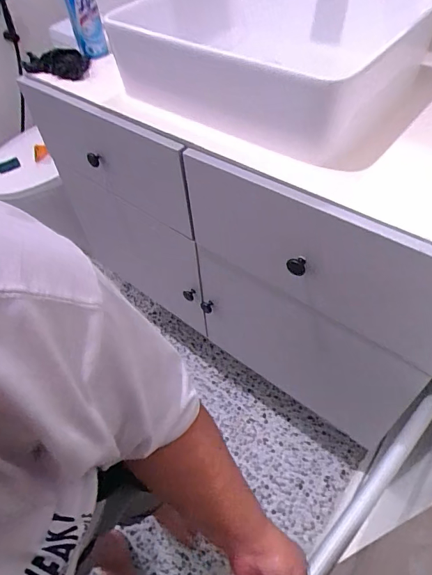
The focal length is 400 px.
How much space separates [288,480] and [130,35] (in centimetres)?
110.9

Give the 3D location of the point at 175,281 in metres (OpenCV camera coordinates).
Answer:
(-0.101, -0.015, 1.002)

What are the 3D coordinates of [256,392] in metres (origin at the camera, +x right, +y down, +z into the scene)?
(0.127, 0.333, 1.287)

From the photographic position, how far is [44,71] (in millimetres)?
934

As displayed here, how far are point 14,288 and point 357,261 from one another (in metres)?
0.49

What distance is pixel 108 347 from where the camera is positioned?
0.26 m

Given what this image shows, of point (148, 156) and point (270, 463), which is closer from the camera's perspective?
point (148, 156)

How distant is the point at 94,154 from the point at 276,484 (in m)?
0.96

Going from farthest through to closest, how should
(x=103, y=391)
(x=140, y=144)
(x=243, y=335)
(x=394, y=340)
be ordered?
(x=243, y=335) > (x=140, y=144) > (x=394, y=340) > (x=103, y=391)

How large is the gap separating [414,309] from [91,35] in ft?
2.95

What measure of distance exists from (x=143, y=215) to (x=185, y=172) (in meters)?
0.24

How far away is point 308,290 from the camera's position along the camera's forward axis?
27.44 inches

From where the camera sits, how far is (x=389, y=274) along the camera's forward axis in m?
0.57

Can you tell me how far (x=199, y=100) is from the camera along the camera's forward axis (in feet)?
2.35

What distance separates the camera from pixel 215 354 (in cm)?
136.6

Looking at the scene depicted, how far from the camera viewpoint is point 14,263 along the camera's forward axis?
8.08 inches

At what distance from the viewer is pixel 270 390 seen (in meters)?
1.28

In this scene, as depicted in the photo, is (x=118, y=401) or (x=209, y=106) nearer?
(x=118, y=401)

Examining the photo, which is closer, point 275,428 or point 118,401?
point 118,401

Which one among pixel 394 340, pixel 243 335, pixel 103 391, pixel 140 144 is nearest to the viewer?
pixel 103 391

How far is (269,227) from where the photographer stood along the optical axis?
2.094ft

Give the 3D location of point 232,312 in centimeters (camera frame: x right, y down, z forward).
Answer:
(3.9, 5.9, 97.3)

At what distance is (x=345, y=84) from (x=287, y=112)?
0.364 ft
